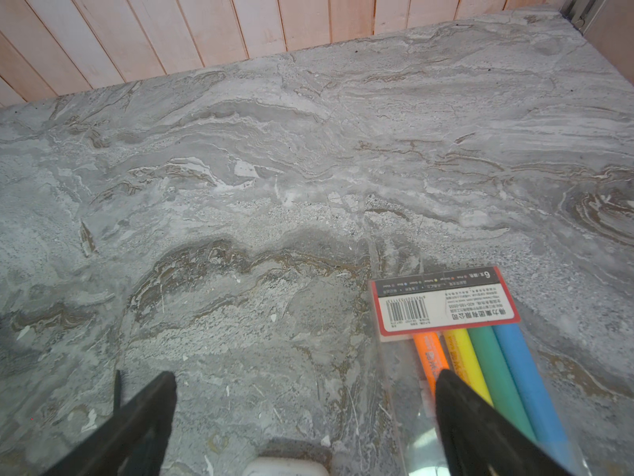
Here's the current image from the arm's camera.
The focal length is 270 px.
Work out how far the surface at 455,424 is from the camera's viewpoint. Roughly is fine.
I'd estimate 9 cm.

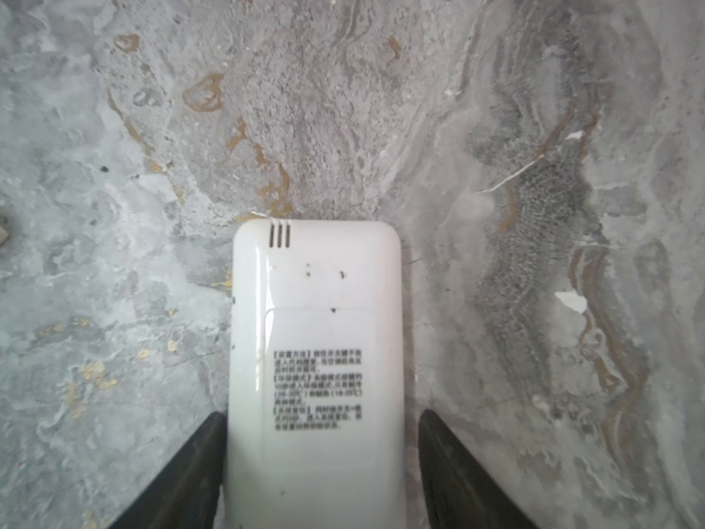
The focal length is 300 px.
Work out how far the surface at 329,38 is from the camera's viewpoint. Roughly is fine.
I'd estimate 11 cm.

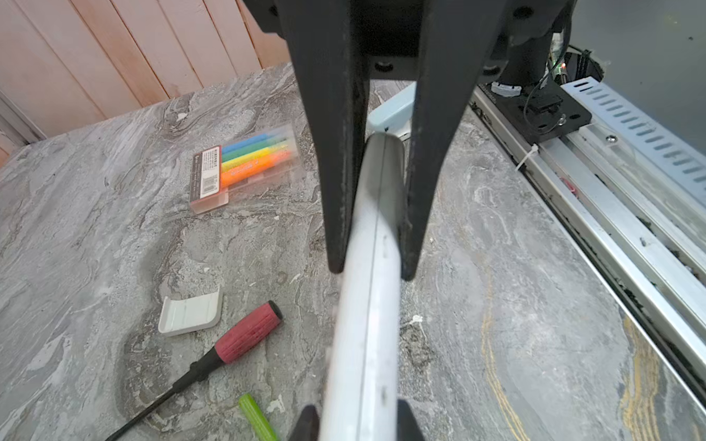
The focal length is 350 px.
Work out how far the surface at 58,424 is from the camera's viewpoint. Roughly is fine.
I'd estimate 29 cm.

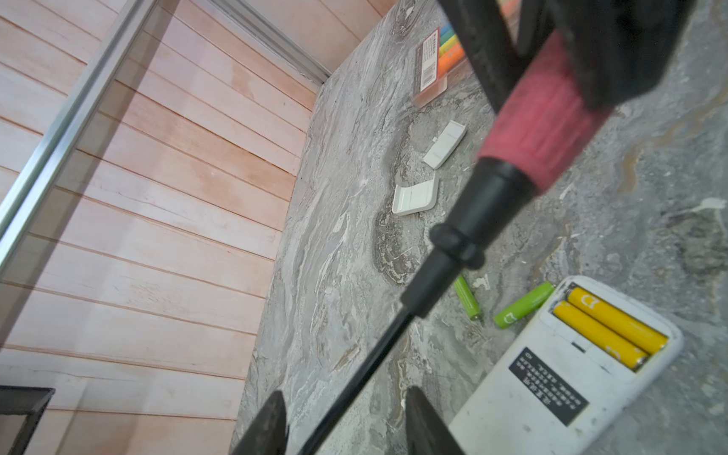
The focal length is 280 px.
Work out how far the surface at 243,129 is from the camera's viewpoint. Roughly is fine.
I'd estimate 63 cm.

